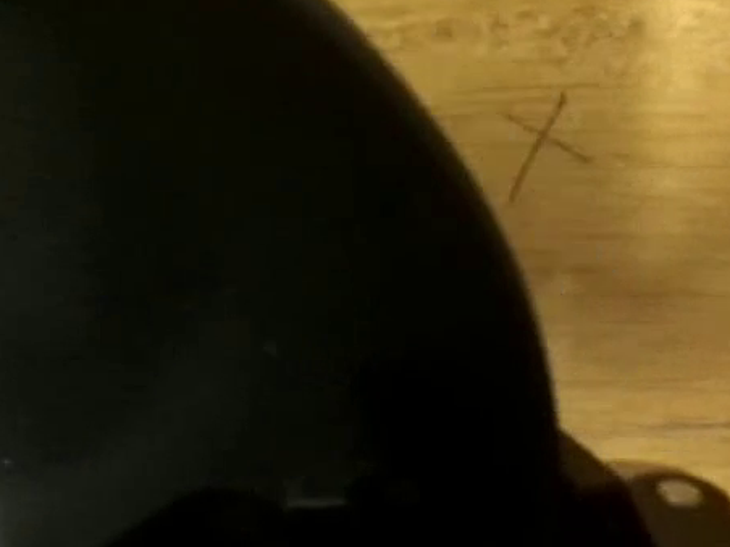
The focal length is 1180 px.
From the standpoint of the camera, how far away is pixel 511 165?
0.182m

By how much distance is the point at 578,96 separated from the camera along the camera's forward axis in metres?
0.178

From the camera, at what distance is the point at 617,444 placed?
0.203 meters

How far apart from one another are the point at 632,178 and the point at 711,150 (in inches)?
0.47

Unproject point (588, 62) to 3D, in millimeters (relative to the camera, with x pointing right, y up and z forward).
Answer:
(32, 30, 176)

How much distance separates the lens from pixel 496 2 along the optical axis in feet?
0.563

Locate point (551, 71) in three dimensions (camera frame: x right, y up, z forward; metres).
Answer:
(0.027, 0.029, 0.176)

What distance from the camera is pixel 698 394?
0.200 meters

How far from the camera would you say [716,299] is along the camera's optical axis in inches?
7.61

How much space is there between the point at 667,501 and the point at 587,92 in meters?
0.069

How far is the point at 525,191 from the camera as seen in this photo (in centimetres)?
18.3

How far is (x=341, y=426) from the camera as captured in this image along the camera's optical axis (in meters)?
0.159

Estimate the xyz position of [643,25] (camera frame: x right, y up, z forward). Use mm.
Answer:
(39, 35, 175)

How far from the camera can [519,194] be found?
7.23 inches
